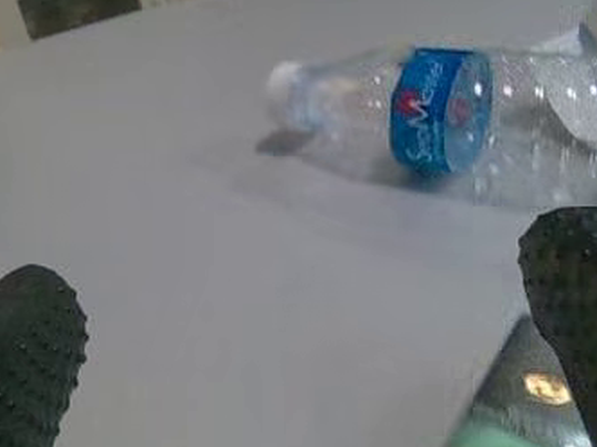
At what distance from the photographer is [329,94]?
0.974 ft

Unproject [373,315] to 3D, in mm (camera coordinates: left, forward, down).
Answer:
(-23, 231, 29)

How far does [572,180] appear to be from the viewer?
262 mm

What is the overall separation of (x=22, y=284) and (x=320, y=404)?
126 mm

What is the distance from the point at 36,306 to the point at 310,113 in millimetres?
231

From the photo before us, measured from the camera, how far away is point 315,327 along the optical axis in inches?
9.03

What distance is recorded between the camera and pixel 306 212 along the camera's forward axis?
28.9 cm

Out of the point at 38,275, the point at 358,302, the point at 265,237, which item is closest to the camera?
the point at 38,275

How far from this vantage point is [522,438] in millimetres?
149

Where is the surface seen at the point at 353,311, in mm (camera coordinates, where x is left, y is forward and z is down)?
(-17, 233, 28)

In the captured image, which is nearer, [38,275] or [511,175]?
[38,275]

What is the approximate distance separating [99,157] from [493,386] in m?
0.257

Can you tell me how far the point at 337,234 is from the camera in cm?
27.4

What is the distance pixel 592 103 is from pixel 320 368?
133 mm

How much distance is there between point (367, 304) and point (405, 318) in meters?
0.014

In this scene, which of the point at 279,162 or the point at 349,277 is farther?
the point at 279,162

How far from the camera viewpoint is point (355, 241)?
0.268 meters

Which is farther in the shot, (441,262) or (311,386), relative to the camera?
(441,262)

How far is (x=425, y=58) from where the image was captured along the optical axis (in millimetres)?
278

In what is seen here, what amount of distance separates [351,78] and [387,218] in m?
0.059

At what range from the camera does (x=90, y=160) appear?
363mm

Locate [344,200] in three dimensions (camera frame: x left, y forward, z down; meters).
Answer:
(-0.018, 0.293, -0.009)

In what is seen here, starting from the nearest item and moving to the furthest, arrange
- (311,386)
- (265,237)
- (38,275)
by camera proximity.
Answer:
(38,275)
(311,386)
(265,237)
